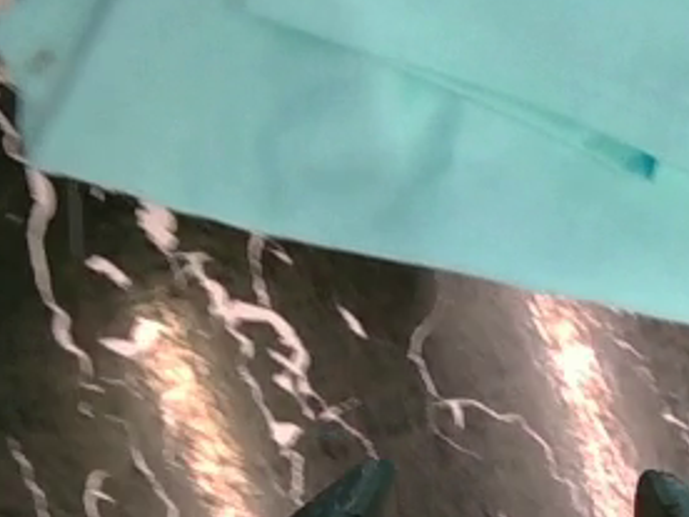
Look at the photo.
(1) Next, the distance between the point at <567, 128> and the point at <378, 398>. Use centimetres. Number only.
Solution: 9.7
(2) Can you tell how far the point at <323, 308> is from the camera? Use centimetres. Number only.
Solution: 29.2
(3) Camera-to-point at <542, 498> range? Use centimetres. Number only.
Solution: 29.6
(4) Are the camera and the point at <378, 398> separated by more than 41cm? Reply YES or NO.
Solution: NO
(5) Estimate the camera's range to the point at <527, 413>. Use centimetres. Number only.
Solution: 29.3
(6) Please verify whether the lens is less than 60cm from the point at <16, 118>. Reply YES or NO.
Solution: YES
